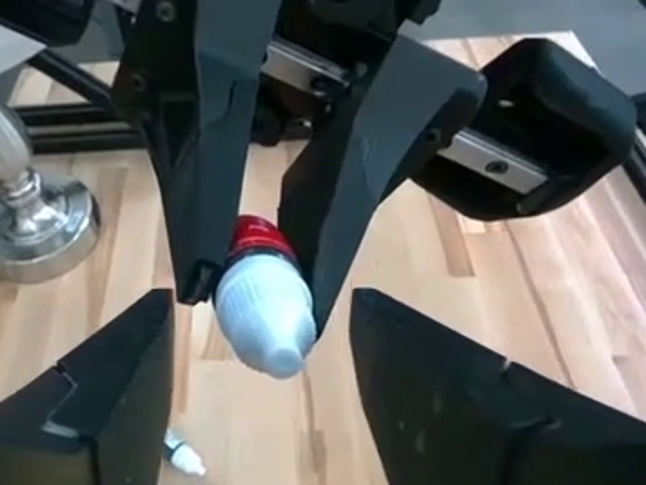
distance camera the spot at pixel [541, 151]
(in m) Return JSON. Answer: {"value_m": 0.186}
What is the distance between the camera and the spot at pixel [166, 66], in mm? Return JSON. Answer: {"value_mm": 141}
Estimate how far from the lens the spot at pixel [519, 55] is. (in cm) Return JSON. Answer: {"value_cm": 17.1}
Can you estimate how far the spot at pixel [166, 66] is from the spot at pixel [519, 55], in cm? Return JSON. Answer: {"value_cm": 9.7}
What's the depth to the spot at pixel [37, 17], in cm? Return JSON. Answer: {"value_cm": 15.7}
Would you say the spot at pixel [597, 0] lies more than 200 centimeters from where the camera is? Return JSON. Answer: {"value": true}
